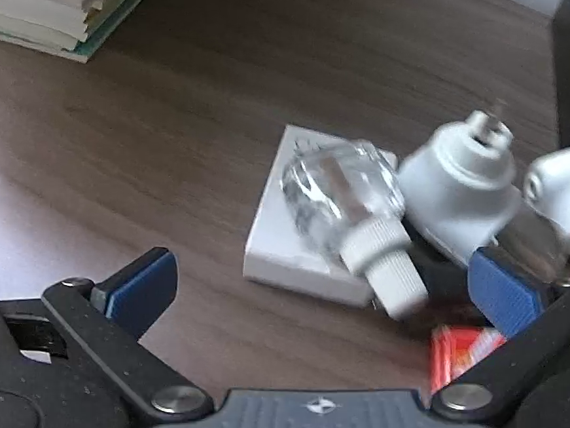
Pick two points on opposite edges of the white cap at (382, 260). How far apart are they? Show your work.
True size ≈ 3.9 cm
Edges: (360, 223), (412, 311)
Size in the image = √((412 − 360)² + (311 − 223)²) = 102 px
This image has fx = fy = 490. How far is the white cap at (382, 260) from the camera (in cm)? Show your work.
Distance = focal length × true size ÷ size in the image = 490 × 3.9 ÷ 102 = 18.7 cm
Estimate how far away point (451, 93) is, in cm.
33.0
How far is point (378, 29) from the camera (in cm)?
36.6
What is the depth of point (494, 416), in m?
0.058
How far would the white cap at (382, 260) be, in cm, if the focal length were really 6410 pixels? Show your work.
Distance = focal length × true size ÷ size in the image = 6410 × 3.9 ÷ 102 = 245.1 cm
